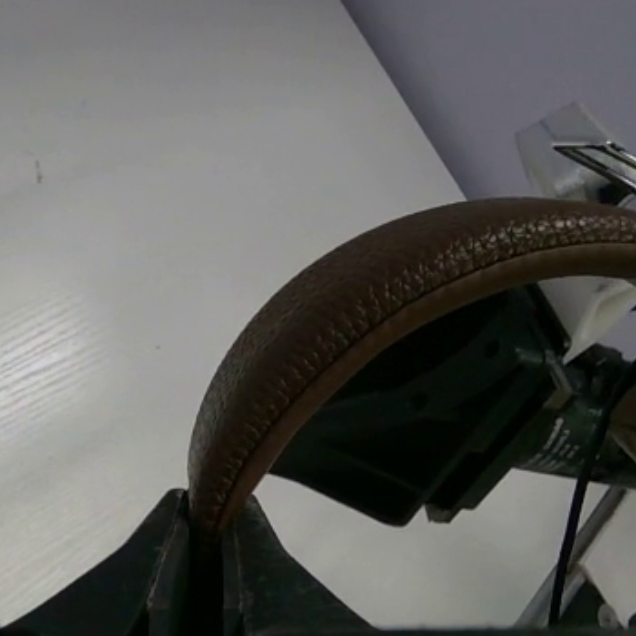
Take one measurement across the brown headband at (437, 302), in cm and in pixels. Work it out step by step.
Physical span ≈ 8.0 cm
Edges: (192, 440), (607, 208)
Span in pixels = √((607 - 192)² + (440 - 208)²) = 475 px
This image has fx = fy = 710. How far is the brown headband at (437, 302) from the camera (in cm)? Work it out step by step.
Depth = focal length · physical span / span in pixels = 710 · 8.0 / 475 = 12.0 cm
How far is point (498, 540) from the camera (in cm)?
63.3
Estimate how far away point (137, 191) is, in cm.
53.7
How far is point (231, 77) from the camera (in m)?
0.630
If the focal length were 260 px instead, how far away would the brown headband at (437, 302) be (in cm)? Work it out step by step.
Depth = focal length · physical span / span in pixels = 260 · 8.0 / 475 = 4.4 cm
